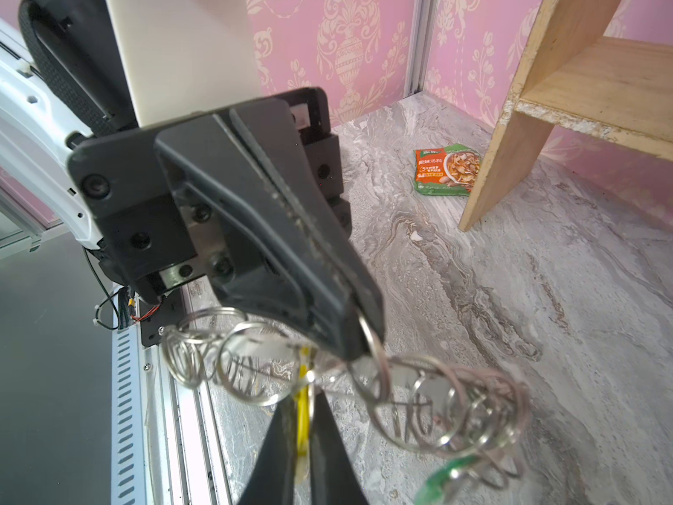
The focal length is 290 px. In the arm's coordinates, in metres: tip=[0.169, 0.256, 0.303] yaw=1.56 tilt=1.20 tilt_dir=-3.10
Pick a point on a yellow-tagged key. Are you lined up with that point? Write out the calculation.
Yellow-tagged key: pixel (302, 429)
Going straight down, the gripper lands at: (332, 482)
Gap right in the image ≈ 0.003 m
Gap up in the image ≈ -0.010 m, ignoring height (the point only appears above the landing spot because of the viewpoint)
Image right, in the arm's axes = (cos(yaw), sin(yaw)) = (cos(1.56), sin(1.56)) = (0.011, 1.000)
Image up, in the arm's axes = (-sin(yaw), cos(yaw)) = (-1.000, 0.011)
Move = gap right × image right + gap up × image up = 0.003 × (0.011, 1.000) + (-0.010) × (-1.000, 0.011) = (0.010, 0.003) m
Goal = tip + move = (0.169, 0.256) + (0.010, 0.003) = (0.179, 0.259) m
Distance to move = √(0.010² + 0.003²) = 0.010 m
Lined up (within 0.02 m)? 0.010 < 0.02, so yes
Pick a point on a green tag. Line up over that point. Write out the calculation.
Green tag: pixel (435, 486)
Going straight down, the gripper lands at: (332, 482)
Gap right in the image ≈ 0.107 m
Gap up in the image ≈ -0.005 m
Image right, in the arm's axes = (cos(yaw), sin(yaw)) = (cos(1.56), sin(1.56)) = (0.011, 1.000)
Image up, in the arm's axes = (-sin(yaw), cos(yaw)) = (-1.000, 0.011)
Move = gap right × image right + gap up × image up = 0.107 × (0.011, 1.000) + (-0.005) × (-1.000, 0.011) = (0.006, 0.107) m
Goal = tip + move = (0.169, 0.256) + (0.006, 0.107) = (0.175, 0.363) m
Distance to move = √(0.006² + 0.107²) = 0.107 m
Lined up already (within 0.02 m)? 0.107 ≥ 0.02, so no
